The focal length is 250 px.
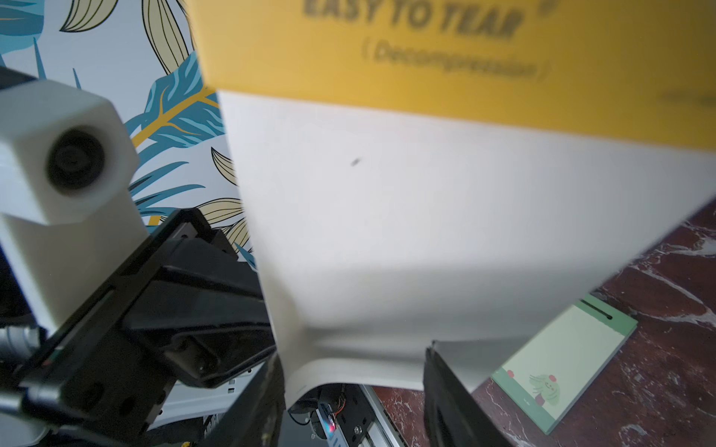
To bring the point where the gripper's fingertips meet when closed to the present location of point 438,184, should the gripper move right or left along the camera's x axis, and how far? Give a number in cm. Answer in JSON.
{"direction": "right", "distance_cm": 1.6}

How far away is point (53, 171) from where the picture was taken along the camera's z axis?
2.96 inches

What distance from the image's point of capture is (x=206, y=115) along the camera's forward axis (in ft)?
1.63

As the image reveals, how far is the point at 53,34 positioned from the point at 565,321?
0.78 meters

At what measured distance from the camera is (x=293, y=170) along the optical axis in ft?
0.17

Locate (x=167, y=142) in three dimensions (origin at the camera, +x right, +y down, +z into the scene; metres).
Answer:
(-0.353, -0.138, 0.481)

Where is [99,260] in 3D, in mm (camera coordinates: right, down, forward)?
(-113, 17, 112)

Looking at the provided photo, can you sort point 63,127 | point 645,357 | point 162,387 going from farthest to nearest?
point 645,357
point 162,387
point 63,127

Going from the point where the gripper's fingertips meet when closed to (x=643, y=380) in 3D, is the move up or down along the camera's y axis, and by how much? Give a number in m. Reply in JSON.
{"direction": "down", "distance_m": 0.097}

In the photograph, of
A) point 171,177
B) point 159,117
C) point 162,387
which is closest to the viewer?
point 162,387

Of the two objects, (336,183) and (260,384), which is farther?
(260,384)

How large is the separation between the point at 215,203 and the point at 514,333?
0.60 m

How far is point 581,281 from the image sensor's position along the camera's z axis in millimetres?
62

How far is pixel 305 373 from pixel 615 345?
1.082 feet

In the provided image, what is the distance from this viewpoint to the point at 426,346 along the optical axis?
0.10 metres

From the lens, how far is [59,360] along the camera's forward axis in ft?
0.29

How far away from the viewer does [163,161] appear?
490 mm

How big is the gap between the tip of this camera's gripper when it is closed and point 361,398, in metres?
0.44

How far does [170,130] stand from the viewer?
18.80 inches

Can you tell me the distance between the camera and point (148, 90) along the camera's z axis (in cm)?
44.2

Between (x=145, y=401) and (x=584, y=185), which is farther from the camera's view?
(x=145, y=401)

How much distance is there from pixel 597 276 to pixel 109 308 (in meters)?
0.17

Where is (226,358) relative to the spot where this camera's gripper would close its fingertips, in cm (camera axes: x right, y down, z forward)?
(-6.5, 1.6, 3.5)

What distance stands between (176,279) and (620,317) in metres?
0.39

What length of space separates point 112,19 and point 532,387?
75.8 cm

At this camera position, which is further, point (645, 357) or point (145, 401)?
point (645, 357)

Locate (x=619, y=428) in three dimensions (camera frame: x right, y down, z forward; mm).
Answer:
(265, 193, 249)
